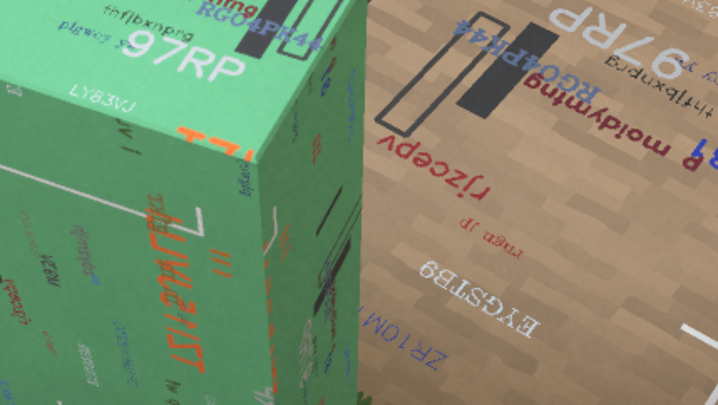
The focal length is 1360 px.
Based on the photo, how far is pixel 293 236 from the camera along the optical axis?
0.291m

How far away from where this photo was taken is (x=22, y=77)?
0.263 m

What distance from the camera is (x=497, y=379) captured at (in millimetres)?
544

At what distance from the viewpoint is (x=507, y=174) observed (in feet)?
2.004

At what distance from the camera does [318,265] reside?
12.56 inches

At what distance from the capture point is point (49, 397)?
36.6cm
